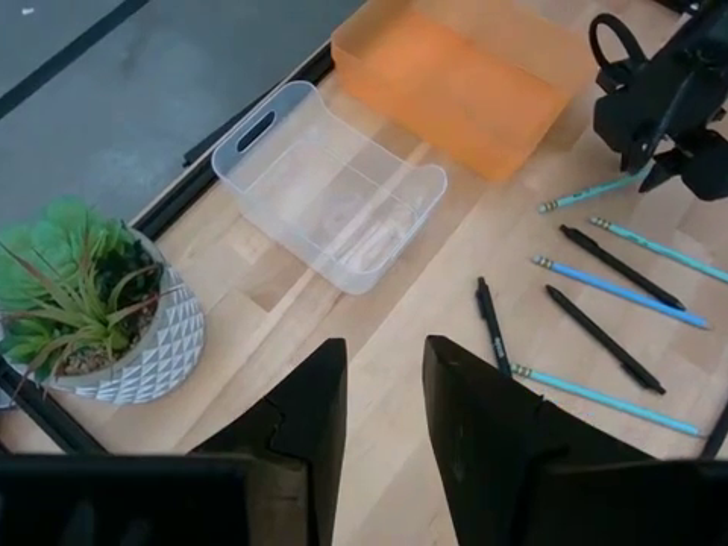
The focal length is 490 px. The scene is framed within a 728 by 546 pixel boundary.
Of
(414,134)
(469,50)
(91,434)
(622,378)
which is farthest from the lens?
(469,50)

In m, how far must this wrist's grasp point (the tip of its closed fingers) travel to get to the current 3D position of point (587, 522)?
0.065

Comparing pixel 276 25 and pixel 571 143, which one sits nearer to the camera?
pixel 571 143

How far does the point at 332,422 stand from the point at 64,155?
1.742 m

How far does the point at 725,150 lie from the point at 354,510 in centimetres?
45.9

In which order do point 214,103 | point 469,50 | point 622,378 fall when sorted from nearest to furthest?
point 622,378, point 469,50, point 214,103

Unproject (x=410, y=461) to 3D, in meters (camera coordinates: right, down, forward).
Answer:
(0.041, 0.170, 0.442)

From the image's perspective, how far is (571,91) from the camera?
603 millimetres

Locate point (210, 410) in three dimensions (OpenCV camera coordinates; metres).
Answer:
(-0.143, 0.127, 0.444)

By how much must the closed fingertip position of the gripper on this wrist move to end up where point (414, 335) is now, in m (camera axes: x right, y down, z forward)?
(0.046, 0.042, 0.378)

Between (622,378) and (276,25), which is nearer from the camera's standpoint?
(622,378)

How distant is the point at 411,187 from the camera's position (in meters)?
0.552

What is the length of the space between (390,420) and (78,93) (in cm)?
166.5

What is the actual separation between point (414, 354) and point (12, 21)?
79.66 inches

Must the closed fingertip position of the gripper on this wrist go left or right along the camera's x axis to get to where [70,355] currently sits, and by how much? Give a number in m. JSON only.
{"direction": "left", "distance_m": 0.204}

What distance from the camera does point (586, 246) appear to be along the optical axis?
0.533m

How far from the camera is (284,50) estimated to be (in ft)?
5.561

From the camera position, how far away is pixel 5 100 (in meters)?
1.550

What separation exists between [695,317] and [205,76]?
5.217ft

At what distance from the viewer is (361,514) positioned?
1.385 feet

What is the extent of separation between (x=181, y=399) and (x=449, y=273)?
0.959 ft

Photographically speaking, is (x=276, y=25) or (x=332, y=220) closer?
(x=332, y=220)

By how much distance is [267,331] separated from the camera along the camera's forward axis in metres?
0.477

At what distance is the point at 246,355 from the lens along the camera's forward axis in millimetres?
466

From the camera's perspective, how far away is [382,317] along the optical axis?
49.3cm

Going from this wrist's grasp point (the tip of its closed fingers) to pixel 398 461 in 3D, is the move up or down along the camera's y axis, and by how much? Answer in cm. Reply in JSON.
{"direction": "down", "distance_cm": 15.0}

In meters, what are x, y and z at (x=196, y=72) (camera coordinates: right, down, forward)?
(-0.573, -0.685, 1.641)
